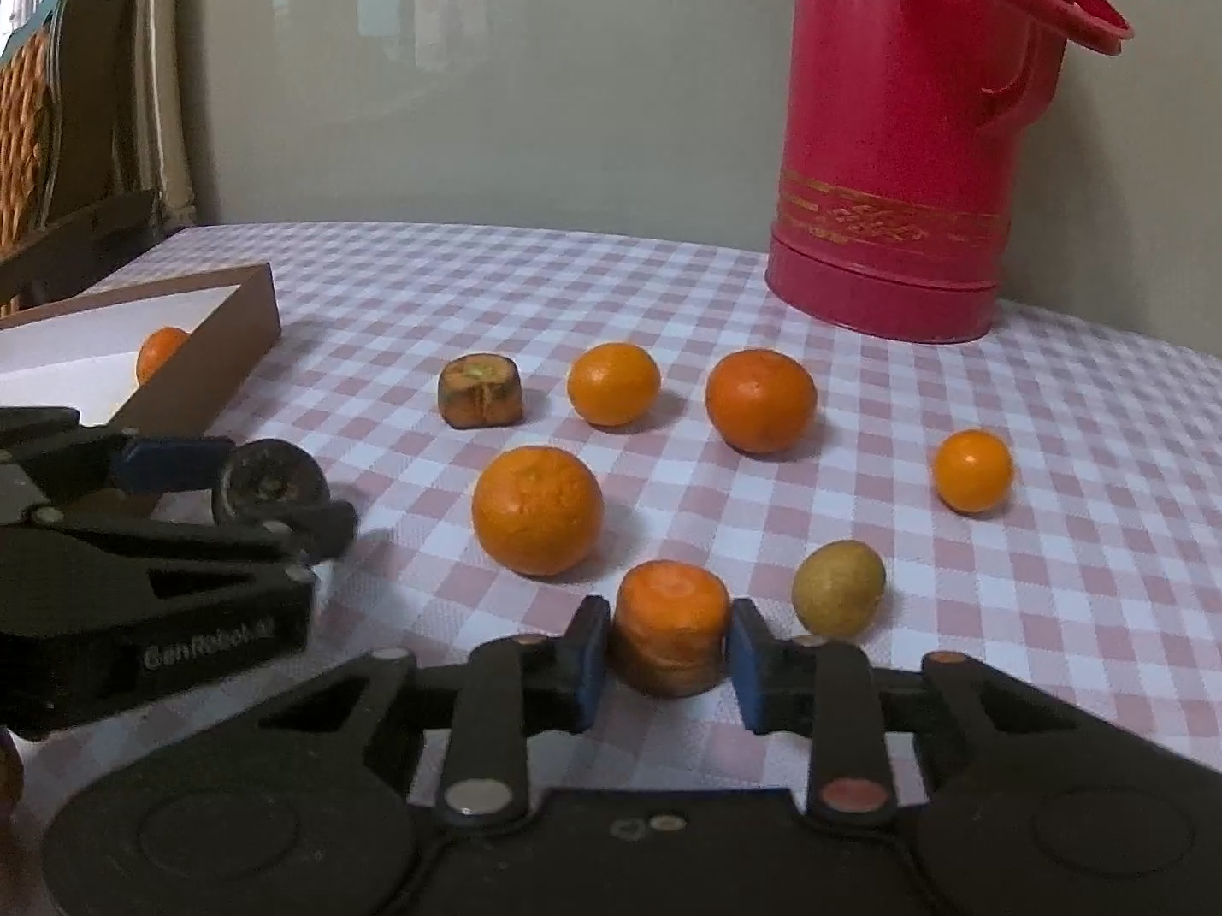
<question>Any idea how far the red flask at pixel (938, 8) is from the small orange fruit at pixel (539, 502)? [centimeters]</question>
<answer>29.1 cm</answer>
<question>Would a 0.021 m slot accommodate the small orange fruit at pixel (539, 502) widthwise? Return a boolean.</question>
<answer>false</answer>
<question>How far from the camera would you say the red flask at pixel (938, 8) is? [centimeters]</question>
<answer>23.0 cm</answer>
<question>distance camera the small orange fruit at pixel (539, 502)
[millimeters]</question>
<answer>169 mm</answer>
